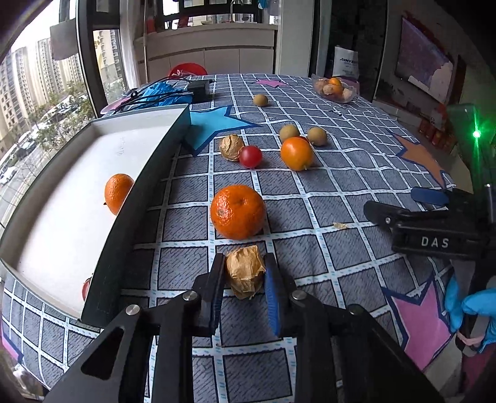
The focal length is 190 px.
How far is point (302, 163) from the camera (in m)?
0.178
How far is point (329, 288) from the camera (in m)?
0.115
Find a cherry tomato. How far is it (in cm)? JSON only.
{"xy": [251, 157], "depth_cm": 18.2}
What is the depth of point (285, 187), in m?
0.178
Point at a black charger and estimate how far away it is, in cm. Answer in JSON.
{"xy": [200, 90], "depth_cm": 31.6}
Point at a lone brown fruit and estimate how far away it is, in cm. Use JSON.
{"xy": [260, 99], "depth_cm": 30.3}
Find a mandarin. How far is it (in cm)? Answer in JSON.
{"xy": [238, 211], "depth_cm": 12.2}
